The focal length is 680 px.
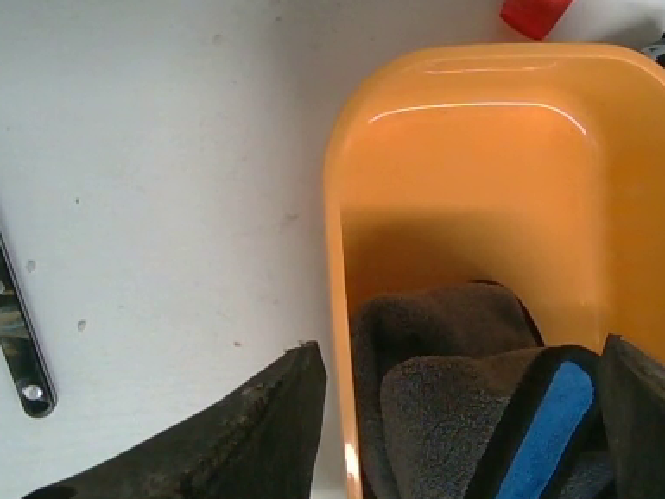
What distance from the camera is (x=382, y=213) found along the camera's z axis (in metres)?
0.314

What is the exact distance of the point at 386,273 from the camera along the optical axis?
12.52 inches

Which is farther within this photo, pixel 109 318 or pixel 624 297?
pixel 624 297

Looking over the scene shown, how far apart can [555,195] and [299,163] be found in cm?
12.7

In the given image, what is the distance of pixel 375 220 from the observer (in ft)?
1.030

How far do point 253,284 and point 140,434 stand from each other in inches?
3.25

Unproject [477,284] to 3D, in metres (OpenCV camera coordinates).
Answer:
(0.067, 0.016, 0.306)

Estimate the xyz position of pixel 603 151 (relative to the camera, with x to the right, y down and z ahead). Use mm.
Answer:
(134, -49, 320)

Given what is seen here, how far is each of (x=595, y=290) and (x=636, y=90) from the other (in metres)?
0.109

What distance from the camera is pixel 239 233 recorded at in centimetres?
30.8

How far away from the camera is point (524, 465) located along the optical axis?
28.0 centimetres

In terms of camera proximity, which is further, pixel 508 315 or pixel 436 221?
pixel 436 221

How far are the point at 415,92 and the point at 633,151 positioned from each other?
10.7cm

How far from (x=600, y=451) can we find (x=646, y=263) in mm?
92

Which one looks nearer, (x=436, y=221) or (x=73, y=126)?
(x=73, y=126)

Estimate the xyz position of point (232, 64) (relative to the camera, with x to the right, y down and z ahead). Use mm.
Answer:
(-42, -80, 299)

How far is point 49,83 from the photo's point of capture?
0.947 ft

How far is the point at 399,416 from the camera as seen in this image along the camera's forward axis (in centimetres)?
24.6

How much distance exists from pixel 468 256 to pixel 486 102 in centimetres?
7.4

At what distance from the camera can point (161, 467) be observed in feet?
0.277

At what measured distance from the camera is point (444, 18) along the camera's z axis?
311 mm
